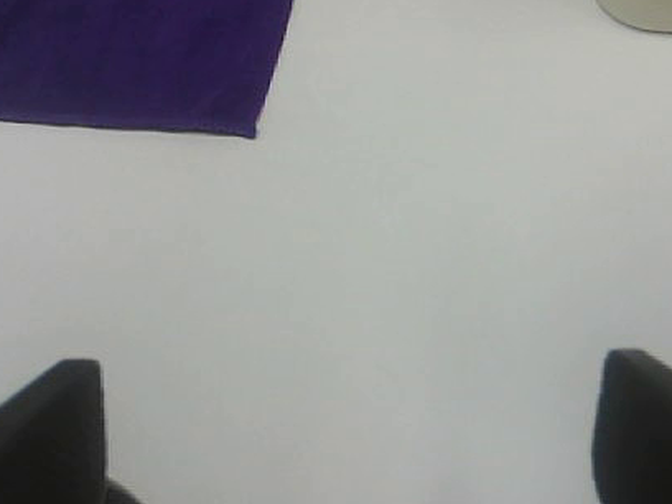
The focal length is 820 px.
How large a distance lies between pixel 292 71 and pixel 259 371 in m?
0.173

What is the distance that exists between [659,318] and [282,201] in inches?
7.24

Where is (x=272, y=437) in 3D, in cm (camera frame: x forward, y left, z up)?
(35.4, 2.7, -7.8)

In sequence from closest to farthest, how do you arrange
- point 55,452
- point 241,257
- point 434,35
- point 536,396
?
point 55,452
point 536,396
point 241,257
point 434,35

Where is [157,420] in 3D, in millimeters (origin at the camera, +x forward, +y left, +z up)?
(360, 76, -72)

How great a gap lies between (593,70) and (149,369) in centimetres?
27.8

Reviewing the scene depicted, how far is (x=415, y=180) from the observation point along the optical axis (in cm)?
41.2

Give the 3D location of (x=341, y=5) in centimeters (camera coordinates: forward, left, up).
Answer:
(47.3, -0.3, 14.4)

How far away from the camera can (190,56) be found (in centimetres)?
45.6

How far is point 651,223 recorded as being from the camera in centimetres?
39.3

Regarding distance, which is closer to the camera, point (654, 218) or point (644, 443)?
point (644, 443)

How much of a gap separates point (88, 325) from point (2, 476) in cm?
30.2

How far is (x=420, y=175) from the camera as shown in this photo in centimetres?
41.3

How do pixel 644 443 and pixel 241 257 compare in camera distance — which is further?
pixel 241 257

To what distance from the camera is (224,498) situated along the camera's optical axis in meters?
0.343

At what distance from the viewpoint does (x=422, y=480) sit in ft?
1.124

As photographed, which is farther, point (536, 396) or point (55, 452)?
point (536, 396)

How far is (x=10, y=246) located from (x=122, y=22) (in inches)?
5.85

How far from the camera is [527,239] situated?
1.289ft

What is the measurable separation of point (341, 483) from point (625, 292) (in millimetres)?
154

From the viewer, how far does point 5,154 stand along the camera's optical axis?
0.432m

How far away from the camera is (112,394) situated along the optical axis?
0.367 m

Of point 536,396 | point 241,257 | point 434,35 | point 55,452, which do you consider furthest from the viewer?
point 434,35
